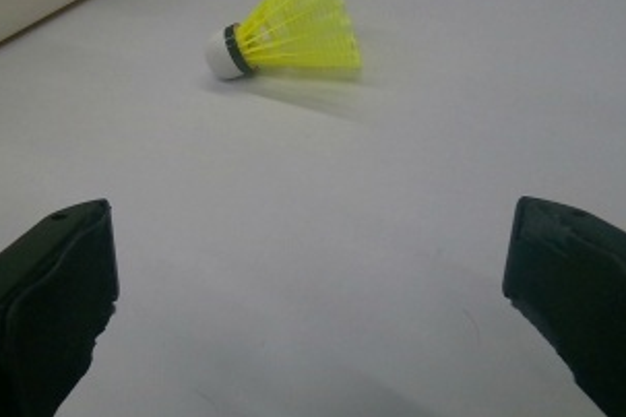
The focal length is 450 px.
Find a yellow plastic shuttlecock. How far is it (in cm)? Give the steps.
Position in the image: (296, 34)
Opposite edges: (204, 52), (342, 2)
Apparent size = √((342 - 204)² + (52 - 2)²) = 147 px
Real size ≈ 7.8 cm
Distance = focal length · real size / apparent size = 450 · 7.8 / 147 = 23.9 cm
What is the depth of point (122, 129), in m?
0.239
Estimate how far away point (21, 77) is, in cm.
30.1
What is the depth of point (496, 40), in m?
0.243
